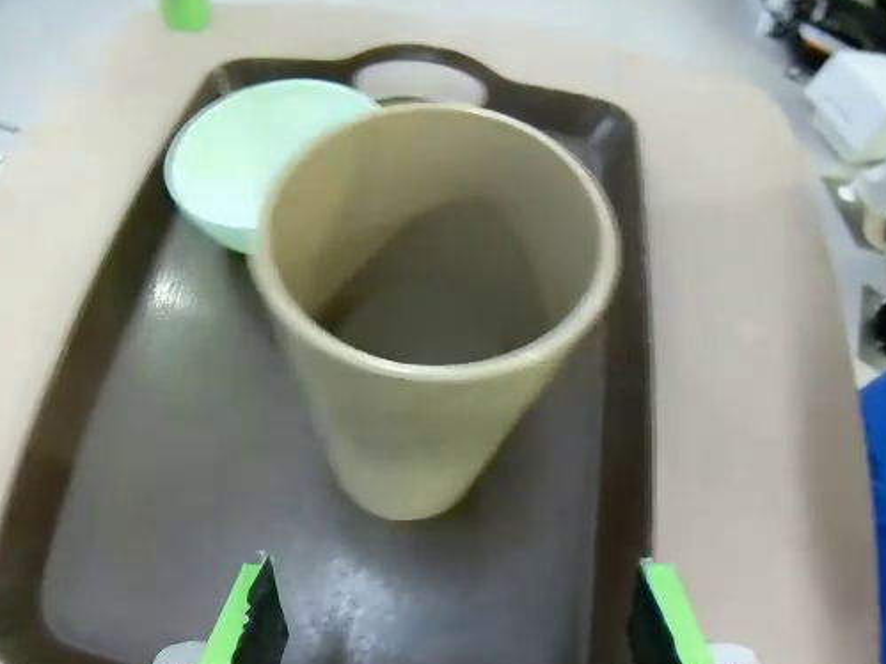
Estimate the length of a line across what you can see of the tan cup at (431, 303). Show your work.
Actual size ≈ 8.4 cm
Endpoints: (278, 185), (542, 389)
Size in the image = √((542 - 278)² + (389 - 185)²) = 334 px
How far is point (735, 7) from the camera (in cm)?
222.2
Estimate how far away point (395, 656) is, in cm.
25.5
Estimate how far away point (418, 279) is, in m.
0.235
